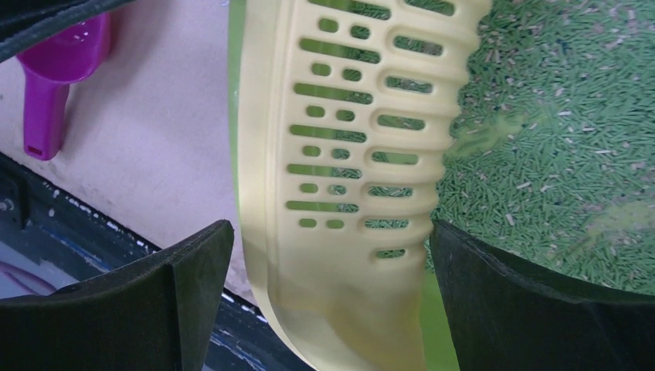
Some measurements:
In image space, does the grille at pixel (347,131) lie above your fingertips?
yes

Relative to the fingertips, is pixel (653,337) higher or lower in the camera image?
lower

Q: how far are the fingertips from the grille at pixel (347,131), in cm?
5.2 cm

